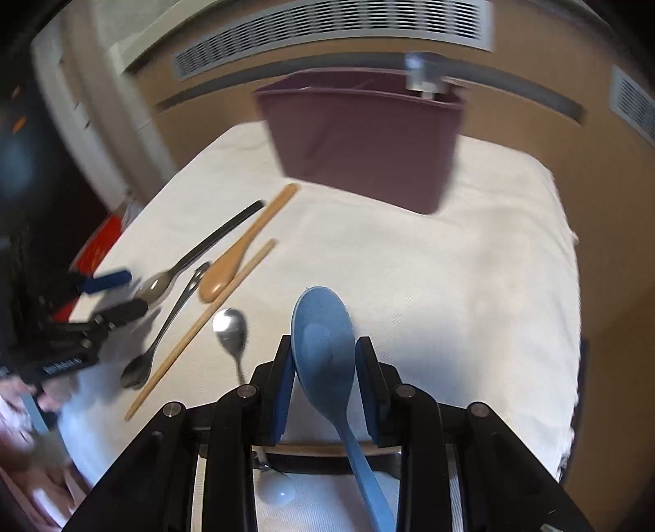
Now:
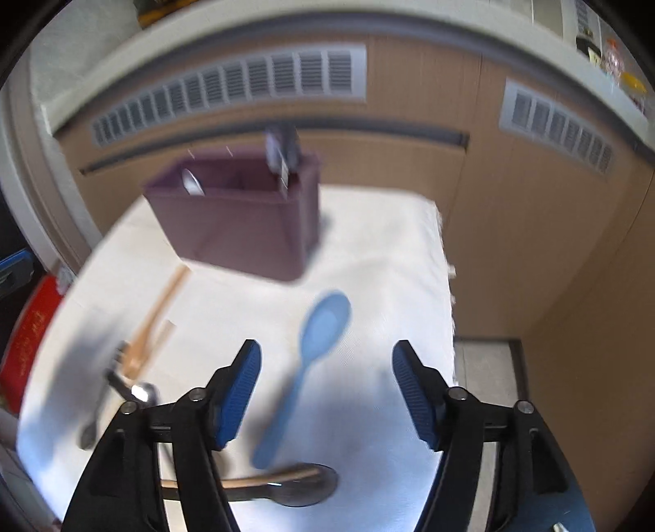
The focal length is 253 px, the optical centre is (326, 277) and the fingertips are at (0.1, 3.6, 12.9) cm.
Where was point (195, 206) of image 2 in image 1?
[328, 107]
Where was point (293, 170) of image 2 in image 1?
[437, 91]
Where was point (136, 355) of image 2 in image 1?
[224, 276]
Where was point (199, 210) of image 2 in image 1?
[330, 113]
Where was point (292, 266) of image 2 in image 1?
[431, 194]
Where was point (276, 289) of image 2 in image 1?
[411, 217]
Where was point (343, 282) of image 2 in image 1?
[483, 222]
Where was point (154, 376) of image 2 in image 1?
[244, 301]
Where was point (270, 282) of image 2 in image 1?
[401, 210]
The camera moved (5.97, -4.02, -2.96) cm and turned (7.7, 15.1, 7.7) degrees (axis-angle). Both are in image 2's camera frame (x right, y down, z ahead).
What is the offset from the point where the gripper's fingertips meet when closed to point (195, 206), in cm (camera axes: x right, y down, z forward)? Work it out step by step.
In image 1: (328, 107)
Lens distortion: too large to triangulate
Depth by eye ≈ 19.7 cm
Right of the camera ≈ -11.6 cm
Down from the camera ≈ -6.3 cm
Offset = (right, down, depth) - fingertips = (-11.6, -6.3, 19.7) - (0.1, 3.6, 12.9) = (-11.7, -9.9, 6.8) cm
Would the fingertips close on that exact spot? no
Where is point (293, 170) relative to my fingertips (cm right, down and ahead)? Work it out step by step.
In image 1: (437, 91)
Lens distortion: too large to triangulate
Depth by eye ≈ 22.3 cm
Right of the camera ≈ -3.1 cm
Down from the camera ≈ -10.2 cm
Offset = (right, down, depth) - fingertips = (-3.1, -10.2, 22.3) - (0.1, 3.6, 12.9) = (-3.2, -13.8, 9.4) cm
Would the fingertips close on that exact spot? no
